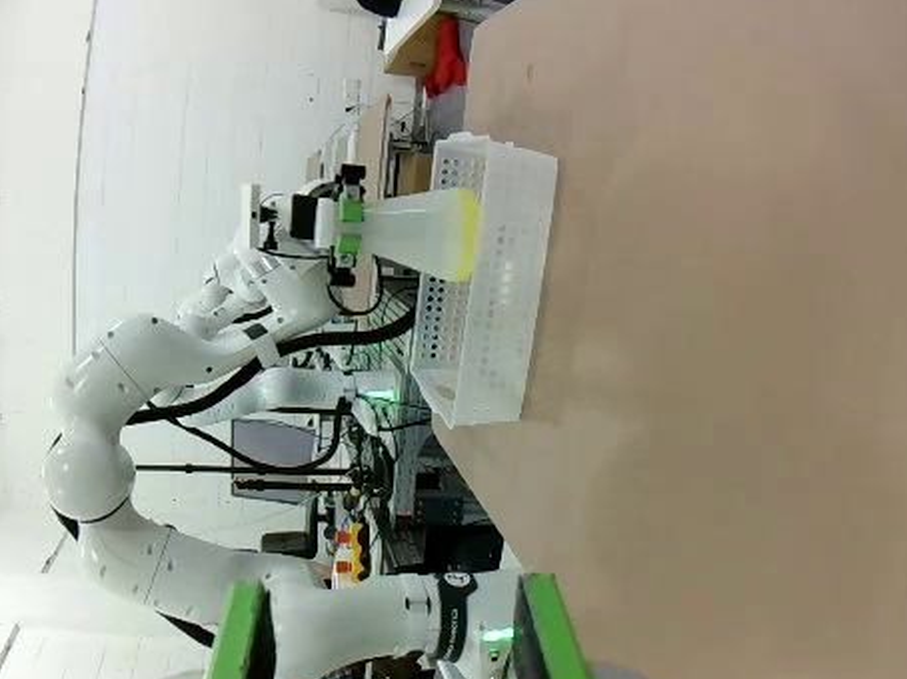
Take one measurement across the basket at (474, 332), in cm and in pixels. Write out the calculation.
True span ≈ 27.4 cm
Opposite edges: (466, 424), (497, 144)
Span in the image = √((497 − 466)² + (424 − 144)²) = 282 px
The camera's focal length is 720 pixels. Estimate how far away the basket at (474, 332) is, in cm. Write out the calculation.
Depth = focal length × true span / span in the image = 720 × 27.4 / 282 = 70.0 cm
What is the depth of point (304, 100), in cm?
404.5
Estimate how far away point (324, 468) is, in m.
2.495
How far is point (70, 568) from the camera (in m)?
4.176
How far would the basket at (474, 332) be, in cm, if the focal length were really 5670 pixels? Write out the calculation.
Depth = focal length × true span / span in the image = 5670 × 27.4 / 282 = 550.9 cm
